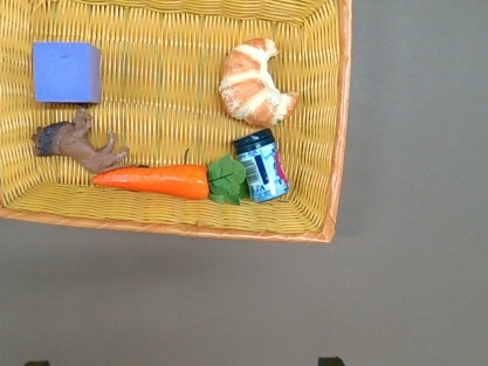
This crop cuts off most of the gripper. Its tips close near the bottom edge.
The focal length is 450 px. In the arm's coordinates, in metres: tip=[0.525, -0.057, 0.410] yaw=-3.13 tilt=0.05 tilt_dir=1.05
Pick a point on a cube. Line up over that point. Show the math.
Cube: at (67, 67)
Where the gripper would land: (213, 199)
Gap right in the image ≈ -0.154 m
Gap up in the image ≈ 0.150 m
Image right, in the arm's axes = (cos(yaw), sin(yaw)) = (cos(-3.13), sin(-3.13)) = (-1.000, -0.012)
Image up, in the arm's axes = (-sin(yaw), cos(yaw)) = (0.012, -1.000)
Move = gap right * image right + gap up * image up = -0.154 * (-1.000, -0.012) + 0.150 * (0.012, -1.000) = (0.156, -0.148) m
Goal = tip + move = (0.525, -0.057) + (0.156, -0.148) = (0.681, -0.205) m
Length of the move = sqrt(0.156^2 + (-0.148)^2) = 0.215 m
Lined up before the move (within 0.02 m)? 0.215 >= 0.02, so no
